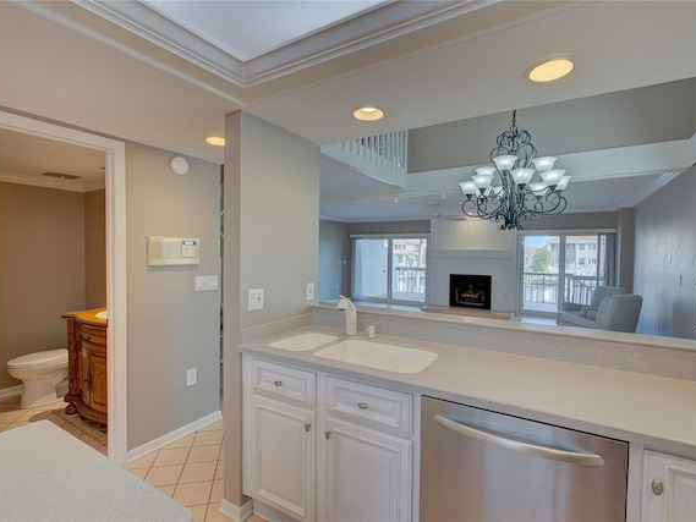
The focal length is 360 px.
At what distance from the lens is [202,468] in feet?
7.39

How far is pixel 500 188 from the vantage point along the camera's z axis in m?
4.16

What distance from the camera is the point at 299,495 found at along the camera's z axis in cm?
162

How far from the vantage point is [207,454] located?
2.41 metres

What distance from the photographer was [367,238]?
9718mm

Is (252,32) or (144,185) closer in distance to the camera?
(252,32)

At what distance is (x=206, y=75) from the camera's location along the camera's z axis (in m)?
1.49

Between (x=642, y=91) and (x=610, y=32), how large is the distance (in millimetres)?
4294

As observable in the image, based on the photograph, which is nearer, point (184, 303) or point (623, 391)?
point (623, 391)

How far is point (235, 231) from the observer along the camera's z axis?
1.85 m

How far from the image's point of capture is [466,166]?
526 centimetres

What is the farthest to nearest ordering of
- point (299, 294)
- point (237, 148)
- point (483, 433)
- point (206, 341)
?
point (206, 341)
point (299, 294)
point (237, 148)
point (483, 433)

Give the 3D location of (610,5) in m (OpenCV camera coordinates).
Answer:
(0.77, -0.75, 1.06)

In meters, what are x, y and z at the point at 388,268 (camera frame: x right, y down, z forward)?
(1.06, 0.20, 9.54)

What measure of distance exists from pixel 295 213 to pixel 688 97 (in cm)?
476

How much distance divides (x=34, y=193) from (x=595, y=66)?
4.40 m

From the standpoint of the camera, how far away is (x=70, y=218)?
3583 mm

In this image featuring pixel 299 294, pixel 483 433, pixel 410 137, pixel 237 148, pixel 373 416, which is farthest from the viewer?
pixel 410 137

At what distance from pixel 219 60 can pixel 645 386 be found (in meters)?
2.06

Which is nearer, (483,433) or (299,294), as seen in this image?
(483,433)

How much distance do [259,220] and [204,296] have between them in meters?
1.14

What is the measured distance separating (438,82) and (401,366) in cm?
129

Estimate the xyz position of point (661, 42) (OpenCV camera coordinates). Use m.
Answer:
(1.05, -0.74, 1.23)
